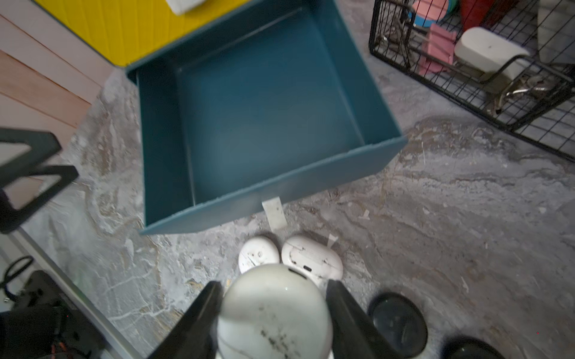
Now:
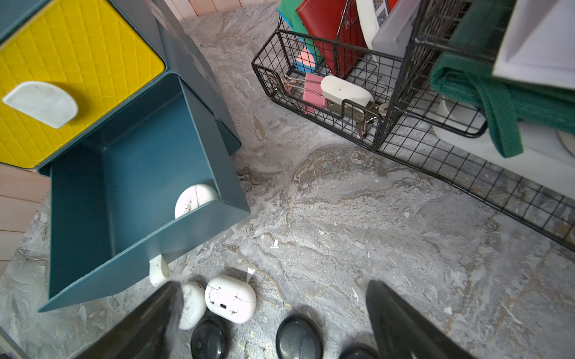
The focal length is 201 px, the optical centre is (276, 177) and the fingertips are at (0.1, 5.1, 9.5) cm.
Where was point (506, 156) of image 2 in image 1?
out of view
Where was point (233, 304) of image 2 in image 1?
[320, 268]
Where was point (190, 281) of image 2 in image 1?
[258, 235]
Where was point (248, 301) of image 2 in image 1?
[337, 268]
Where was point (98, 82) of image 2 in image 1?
out of view
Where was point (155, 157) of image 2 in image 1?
[246, 90]
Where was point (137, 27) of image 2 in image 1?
out of view
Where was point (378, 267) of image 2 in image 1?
[498, 261]
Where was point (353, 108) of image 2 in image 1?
[499, 74]
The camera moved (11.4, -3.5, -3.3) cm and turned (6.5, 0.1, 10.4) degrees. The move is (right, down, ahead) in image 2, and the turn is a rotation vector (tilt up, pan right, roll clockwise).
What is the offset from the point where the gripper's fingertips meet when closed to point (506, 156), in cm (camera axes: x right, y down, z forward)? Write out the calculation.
In image 1: out of view, so can't triangulate
Depth ~ 14.5 cm
Right of the camera ~ 16.7 cm
Down from the camera ~ -1.4 cm
From the fingertips = (right, down, depth) - fingertips = (16.7, -1.4, 14.5) - (0.1, 5.1, 9.5) = (16.6, -6.5, 5.0) cm
Would the fingertips close on that exact spot? no
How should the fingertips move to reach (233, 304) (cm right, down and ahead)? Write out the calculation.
In image 1: (320, 268)
Lens distortion: small
Without the rotation = (320, 268) rotated by (-6.5, -0.1, -10.4) degrees = (341, 287)
Shift in x = 341 - 233 = 108 px
Pixels from centre = 341 - 276 = 65 px
Depth = (focal length * move right - pixels from centre * move ahead) / shift = (201 * 11.4 - 65 * (-3.3)) / 108 = (2291.4 - (-214.5)) / 108 = 2505.9 / 108 = 23.2 cm
Right of the camera ~ -4.9 cm
Down from the camera ~ 13.7 cm
From the fingertips = (right, down, depth) - fingertips = (-4.9, 13.7, 23.2) - (0.1, 5.1, 9.5) = (-5.0, 8.6, 13.7) cm
Would the fingertips close on that exact spot? no
